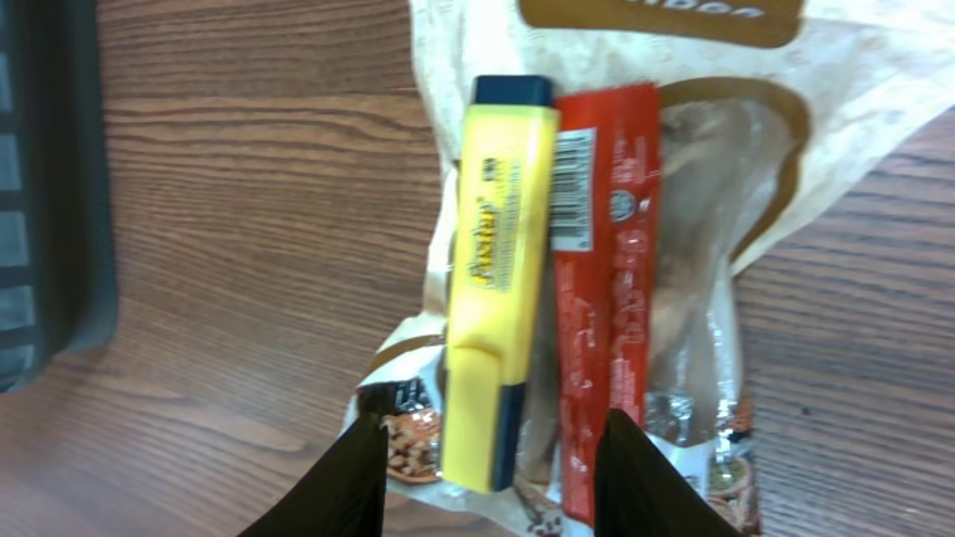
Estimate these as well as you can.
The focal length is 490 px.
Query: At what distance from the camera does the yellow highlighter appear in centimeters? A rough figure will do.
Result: 13 cm
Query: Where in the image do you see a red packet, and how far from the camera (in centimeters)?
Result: (606, 299), 13 cm
